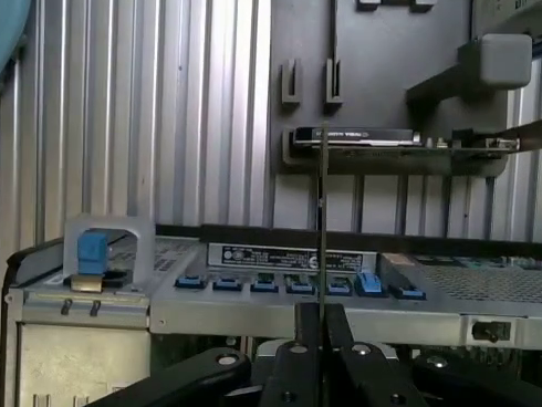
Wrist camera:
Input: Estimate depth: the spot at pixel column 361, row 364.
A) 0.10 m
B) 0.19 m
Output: A
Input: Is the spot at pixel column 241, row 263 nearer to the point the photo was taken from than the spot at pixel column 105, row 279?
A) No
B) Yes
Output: A
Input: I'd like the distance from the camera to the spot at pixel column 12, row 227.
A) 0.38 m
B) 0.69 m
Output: A
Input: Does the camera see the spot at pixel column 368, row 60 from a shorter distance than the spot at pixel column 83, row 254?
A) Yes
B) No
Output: B
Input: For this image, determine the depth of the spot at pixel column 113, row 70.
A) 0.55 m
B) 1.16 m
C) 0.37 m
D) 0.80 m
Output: C
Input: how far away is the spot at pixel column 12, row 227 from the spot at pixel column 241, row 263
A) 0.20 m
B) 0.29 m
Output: A
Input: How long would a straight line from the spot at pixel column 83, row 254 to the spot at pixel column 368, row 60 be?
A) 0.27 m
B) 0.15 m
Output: A
